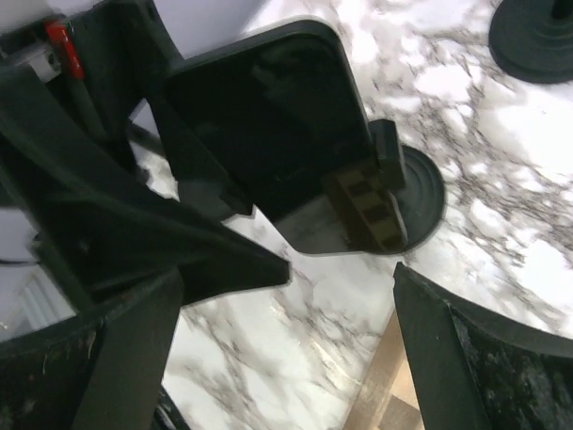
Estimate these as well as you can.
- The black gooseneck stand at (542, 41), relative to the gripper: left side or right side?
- It's right for the black gooseneck stand.
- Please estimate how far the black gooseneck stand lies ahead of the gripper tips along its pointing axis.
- 25.5 cm more.
